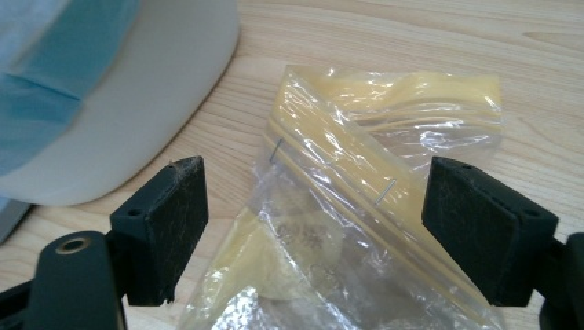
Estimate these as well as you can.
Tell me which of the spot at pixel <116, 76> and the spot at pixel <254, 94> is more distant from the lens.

The spot at pixel <254, 94>

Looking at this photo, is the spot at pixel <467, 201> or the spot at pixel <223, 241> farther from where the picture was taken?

The spot at pixel <223, 241>

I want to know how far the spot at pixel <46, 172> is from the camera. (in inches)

5.0 inches

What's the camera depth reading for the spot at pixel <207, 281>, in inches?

5.2 inches

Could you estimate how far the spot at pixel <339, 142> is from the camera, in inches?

4.5 inches

